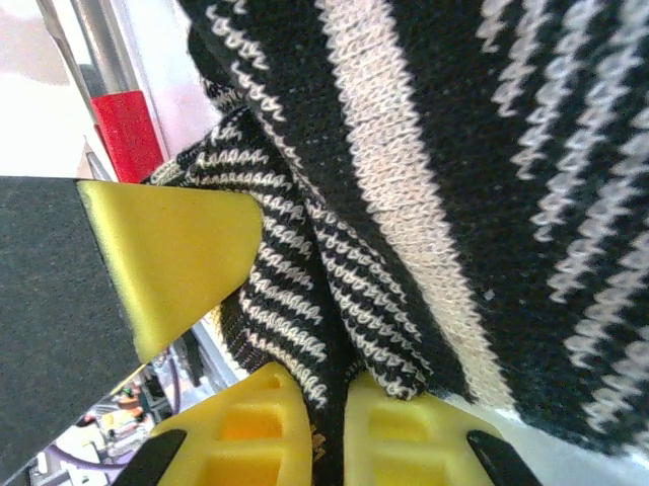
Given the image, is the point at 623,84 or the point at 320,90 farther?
the point at 320,90

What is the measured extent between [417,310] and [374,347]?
0.011 metres

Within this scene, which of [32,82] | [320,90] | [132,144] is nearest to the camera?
[320,90]

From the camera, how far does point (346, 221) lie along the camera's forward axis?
74mm

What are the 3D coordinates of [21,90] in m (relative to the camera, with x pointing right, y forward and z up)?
(-0.388, 0.508, 0.197)

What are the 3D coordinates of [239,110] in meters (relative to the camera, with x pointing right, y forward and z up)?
(-0.018, 0.088, 0.029)

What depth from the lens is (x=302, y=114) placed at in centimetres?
6.8

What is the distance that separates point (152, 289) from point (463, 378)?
0.196ft

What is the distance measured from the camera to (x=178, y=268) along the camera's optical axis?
7.6cm

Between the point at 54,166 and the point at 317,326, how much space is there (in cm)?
64.5

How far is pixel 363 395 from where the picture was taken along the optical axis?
0.073 m

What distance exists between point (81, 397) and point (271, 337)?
0.113 ft

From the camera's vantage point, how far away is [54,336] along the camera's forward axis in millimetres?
65

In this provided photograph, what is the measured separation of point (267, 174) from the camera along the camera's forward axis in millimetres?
86

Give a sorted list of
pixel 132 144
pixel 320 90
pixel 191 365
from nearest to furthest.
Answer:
pixel 320 90, pixel 132 144, pixel 191 365

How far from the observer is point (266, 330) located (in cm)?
8.3

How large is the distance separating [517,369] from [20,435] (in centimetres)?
8.0

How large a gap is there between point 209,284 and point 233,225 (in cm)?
1.4

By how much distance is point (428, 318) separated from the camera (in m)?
0.072

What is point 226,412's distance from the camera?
69 mm

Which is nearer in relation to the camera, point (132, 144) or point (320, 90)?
point (320, 90)

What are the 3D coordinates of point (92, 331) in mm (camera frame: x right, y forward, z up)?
(-39, 67, -15)

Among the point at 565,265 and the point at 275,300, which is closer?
the point at 565,265
